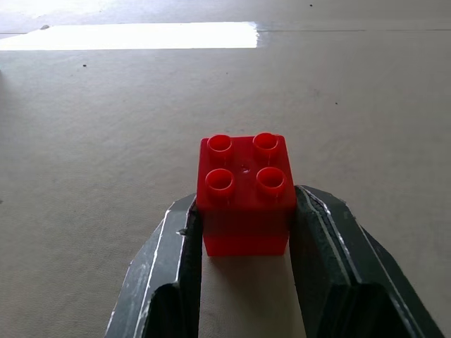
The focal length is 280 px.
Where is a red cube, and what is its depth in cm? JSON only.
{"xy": [245, 189], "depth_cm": 8.5}
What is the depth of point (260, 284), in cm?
9.6
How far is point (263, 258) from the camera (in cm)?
10.2
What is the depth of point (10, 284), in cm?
10.0
